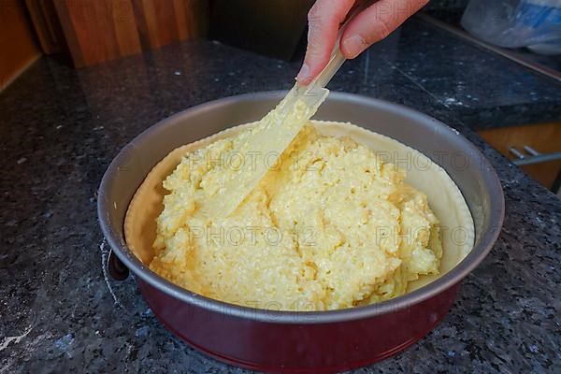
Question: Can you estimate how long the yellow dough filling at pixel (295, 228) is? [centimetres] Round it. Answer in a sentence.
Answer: The longest side of the yellow dough filling at pixel (295, 228) is approximately 19 cm.

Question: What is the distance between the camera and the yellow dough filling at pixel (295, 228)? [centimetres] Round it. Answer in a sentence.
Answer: The yellow dough filling at pixel (295, 228) has a depth from the camera of 50 cm.

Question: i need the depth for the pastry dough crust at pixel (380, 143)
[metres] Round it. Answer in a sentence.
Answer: The pastry dough crust at pixel (380, 143) appears at a camera distance of 0.57 m.

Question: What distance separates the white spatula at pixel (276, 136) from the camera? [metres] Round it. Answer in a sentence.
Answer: The white spatula at pixel (276, 136) appears at a camera distance of 0.51 m.

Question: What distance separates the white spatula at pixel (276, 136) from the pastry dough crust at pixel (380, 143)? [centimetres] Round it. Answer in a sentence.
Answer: The segment joining the white spatula at pixel (276, 136) and the pastry dough crust at pixel (380, 143) has a length of 10 cm.

